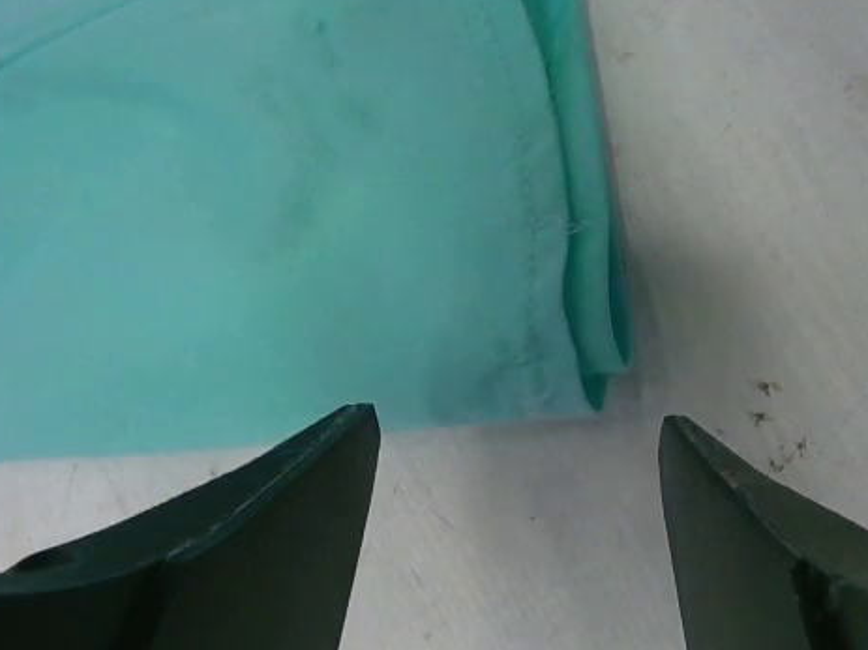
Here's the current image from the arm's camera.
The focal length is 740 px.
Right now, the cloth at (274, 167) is 10.5 centimeters from the gripper tips.
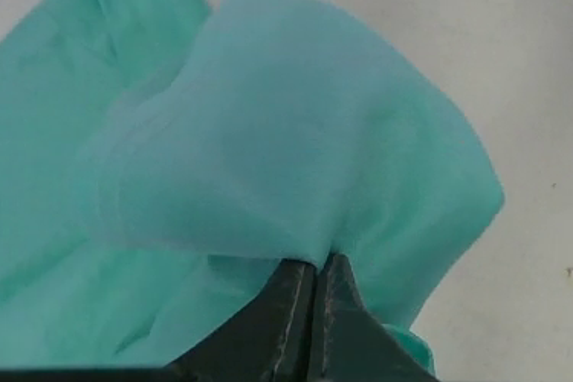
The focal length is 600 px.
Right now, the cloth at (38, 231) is 24.9 centimeters from the gripper tips.
